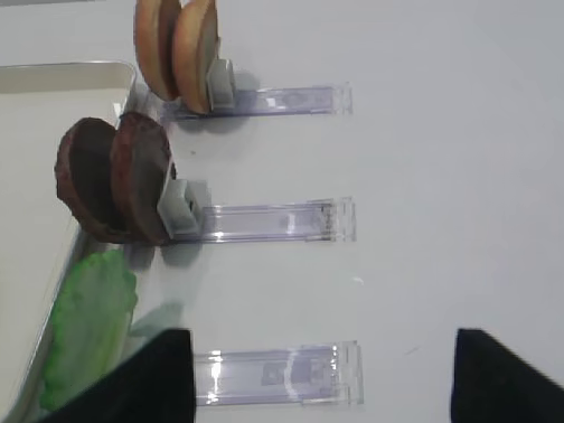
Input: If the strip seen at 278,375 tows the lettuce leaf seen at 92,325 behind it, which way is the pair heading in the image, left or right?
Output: right
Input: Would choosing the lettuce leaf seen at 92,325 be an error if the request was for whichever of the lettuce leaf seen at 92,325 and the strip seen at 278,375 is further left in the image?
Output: no
